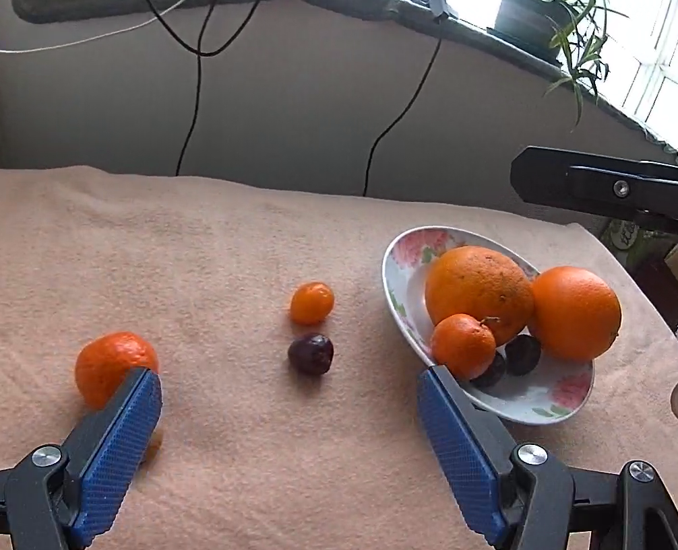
depth of the point at [434, 428]
Tell me briefly.

The point at [434, 428] lies at roughly 99mm from the camera.

What depth does the camera see the point at [58, 349] at? Use a full sentence.

From where the picture was taken, the point at [58, 349] is about 176mm away.

I'm checking: the point at [81, 26] further than 690mm from the camera?

no

Which is further into the scene, the point at [472, 7] or the point at [100, 252]? Use a full sentence.

Checking the point at [472, 7] against the point at [100, 252], the farther from the camera turns out to be the point at [472, 7].

So how far away from us is the point at [431, 217] in this picture? Use a full sentence.

The z-distance from the camera to the point at [431, 217] is 404mm.

